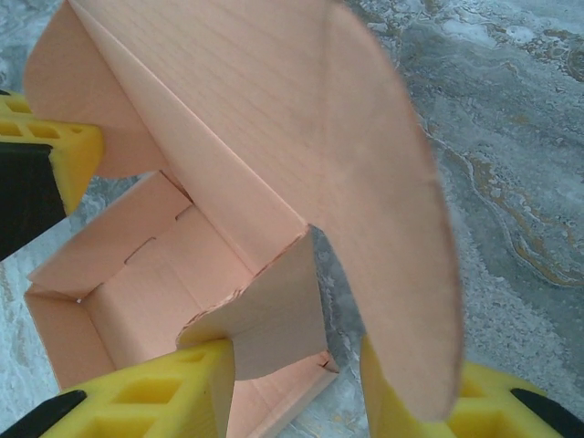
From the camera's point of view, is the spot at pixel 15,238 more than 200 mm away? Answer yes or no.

no

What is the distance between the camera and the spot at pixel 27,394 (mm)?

232 mm from the camera.

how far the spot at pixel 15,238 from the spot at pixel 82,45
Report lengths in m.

Close to 0.083 m.

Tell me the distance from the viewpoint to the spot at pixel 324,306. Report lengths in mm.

Close to 200 mm.

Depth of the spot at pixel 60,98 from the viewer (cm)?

Close to 14.9 cm.

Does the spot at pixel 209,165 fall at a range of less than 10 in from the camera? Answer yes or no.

yes

